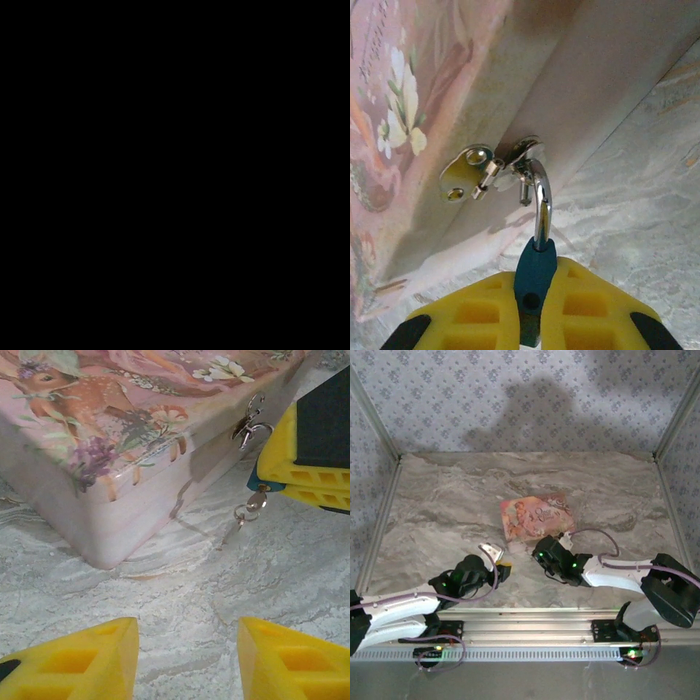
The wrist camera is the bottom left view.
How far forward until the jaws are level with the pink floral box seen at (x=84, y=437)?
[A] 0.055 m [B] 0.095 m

A

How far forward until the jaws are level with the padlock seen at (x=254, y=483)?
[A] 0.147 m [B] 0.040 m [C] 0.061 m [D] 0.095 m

D

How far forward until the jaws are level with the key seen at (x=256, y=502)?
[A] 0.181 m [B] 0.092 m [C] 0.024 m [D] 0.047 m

B

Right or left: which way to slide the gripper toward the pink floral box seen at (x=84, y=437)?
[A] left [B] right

A

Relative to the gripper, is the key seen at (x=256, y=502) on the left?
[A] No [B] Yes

A

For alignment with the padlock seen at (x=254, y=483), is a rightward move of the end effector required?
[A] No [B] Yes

B

